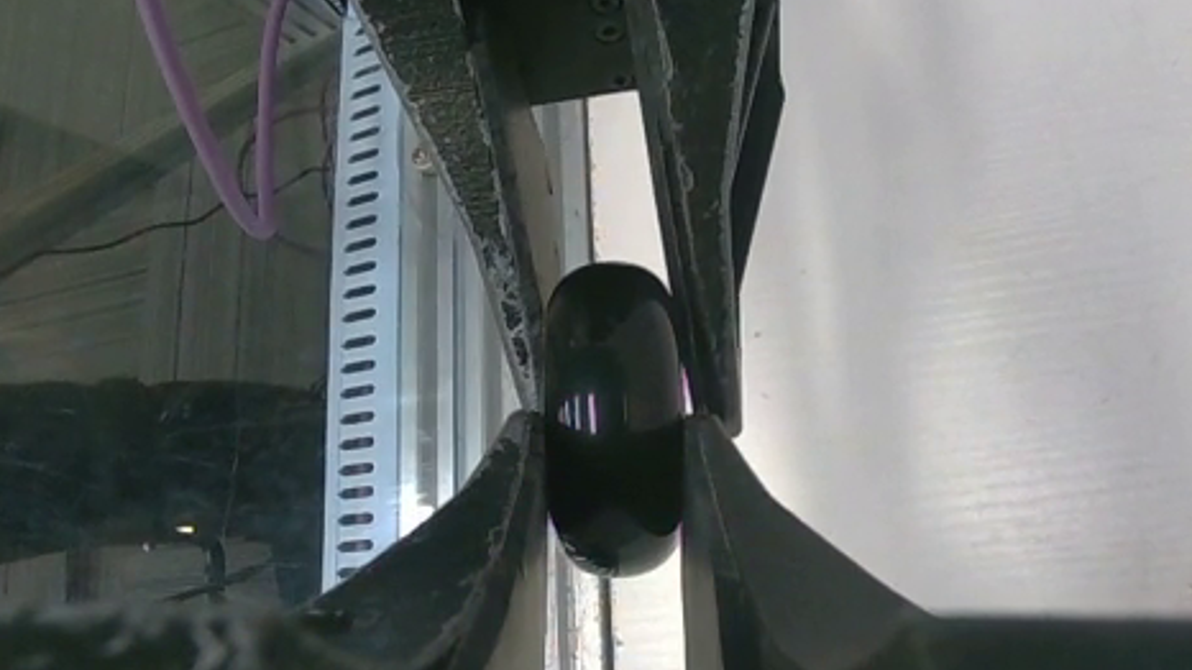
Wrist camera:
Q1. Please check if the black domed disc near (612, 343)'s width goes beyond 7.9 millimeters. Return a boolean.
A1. true

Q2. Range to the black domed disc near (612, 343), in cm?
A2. 13.8

